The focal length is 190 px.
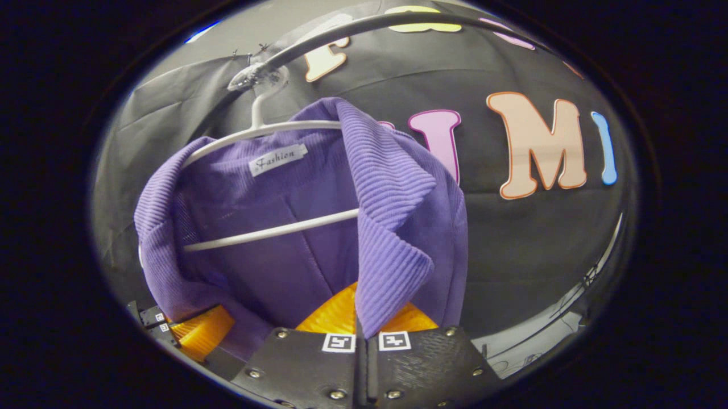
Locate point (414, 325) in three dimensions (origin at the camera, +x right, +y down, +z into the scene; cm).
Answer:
(2.6, 7.1, 7.6)

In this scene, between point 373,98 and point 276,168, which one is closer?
point 276,168

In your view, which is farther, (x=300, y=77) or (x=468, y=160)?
(x=300, y=77)

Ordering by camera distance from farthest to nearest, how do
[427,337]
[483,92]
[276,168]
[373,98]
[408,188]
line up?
[373,98], [483,92], [276,168], [408,188], [427,337]

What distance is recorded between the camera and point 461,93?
30.4cm

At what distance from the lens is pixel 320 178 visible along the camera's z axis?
16.6 cm

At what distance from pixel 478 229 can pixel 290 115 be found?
724mm

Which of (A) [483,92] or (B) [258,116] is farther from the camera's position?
(A) [483,92]

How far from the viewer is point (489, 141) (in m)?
0.328

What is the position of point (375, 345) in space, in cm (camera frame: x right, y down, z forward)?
(0.4, 7.0, 6.0)

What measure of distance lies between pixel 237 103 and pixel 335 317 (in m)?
0.727

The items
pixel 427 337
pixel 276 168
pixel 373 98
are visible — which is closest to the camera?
pixel 427 337

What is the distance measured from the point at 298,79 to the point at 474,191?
0.688 meters

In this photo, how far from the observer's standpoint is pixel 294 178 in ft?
0.516

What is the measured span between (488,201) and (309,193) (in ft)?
1.423

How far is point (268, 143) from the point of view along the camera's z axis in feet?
0.460

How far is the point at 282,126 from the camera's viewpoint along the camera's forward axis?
0.123 meters

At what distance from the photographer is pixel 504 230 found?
1.309 ft

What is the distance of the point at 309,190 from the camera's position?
0.168m

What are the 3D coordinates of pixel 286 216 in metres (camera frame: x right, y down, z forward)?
(-0.077, 0.008, 0.165)

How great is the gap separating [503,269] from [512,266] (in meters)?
0.037

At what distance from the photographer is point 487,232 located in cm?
42.6

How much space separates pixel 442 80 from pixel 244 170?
46.7cm
